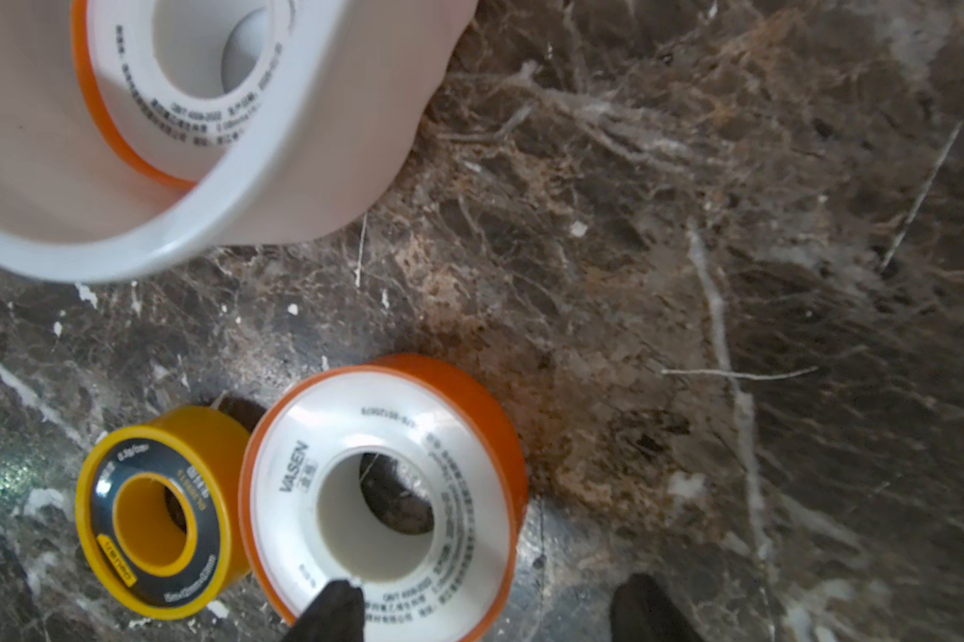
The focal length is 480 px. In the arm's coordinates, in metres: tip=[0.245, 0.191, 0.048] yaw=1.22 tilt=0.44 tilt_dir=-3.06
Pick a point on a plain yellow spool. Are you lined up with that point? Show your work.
Plain yellow spool: at (161, 467)
Going straight down, the gripper lands at: (503, 560)
Gap right in the image ≈ -0.100 m
Gap up in the image ≈ 0.010 m
Image right, in the arm's axes = (cos(yaw), sin(yaw)) = (cos(1.22), sin(1.22)) = (0.344, 0.939)
Image up, in the arm's axes = (-sin(yaw), cos(yaw)) = (-0.939, 0.344)
Move = gap right × image right + gap up × image up = -0.100 × (0.344, 0.939) + 0.010 × (-0.939, 0.344) = (-0.044, -0.090) m
New position = tip + move = (0.245, 0.191) + (-0.044, -0.090) = (0.201, 0.101) m
Length of the move = √((-0.044)² + (-0.090)²) = 0.100 m
Lined up (within 0.02 m)? 0.100 ≥ 0.02, so no
